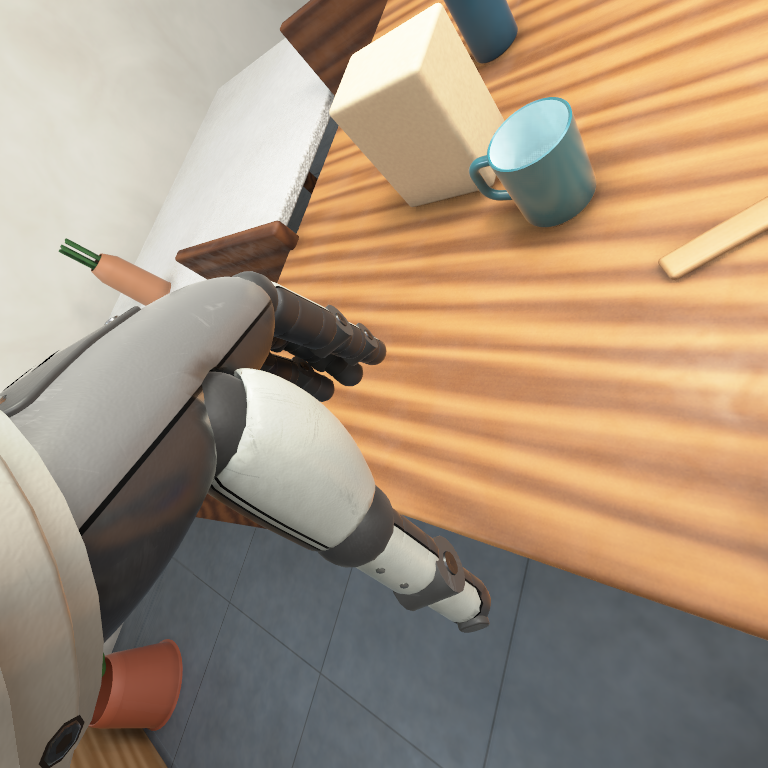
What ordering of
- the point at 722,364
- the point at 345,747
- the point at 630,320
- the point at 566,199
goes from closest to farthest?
the point at 722,364 < the point at 630,320 < the point at 566,199 < the point at 345,747

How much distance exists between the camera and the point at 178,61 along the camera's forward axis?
2.35 m

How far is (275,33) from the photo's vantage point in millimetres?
2761

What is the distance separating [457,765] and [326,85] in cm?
188.9

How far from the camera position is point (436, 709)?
4.027ft

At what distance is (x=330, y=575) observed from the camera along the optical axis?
1.62m

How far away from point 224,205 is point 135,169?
1073 millimetres

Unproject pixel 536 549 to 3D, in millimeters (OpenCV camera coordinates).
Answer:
(123, 133, 361)

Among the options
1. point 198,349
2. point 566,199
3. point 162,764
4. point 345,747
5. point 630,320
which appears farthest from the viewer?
point 162,764

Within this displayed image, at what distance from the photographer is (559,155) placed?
1.287 feet

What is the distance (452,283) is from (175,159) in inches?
96.43

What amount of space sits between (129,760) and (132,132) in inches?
108.84

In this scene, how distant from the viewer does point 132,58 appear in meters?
2.20

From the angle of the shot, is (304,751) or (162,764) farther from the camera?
(162,764)

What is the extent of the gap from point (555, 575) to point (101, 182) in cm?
251.1

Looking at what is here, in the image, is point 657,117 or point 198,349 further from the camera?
point 657,117

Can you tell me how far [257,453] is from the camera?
0.07m

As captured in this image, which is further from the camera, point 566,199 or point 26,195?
point 26,195

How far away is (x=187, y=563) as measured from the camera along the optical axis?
218.6 centimetres

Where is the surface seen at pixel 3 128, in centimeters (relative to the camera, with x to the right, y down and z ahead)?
(-158.6, -106.5, 186.4)

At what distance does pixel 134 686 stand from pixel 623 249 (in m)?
2.27

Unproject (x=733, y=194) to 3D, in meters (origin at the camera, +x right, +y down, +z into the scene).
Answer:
(0.287, -0.155, 0.367)

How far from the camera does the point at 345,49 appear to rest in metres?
1.18
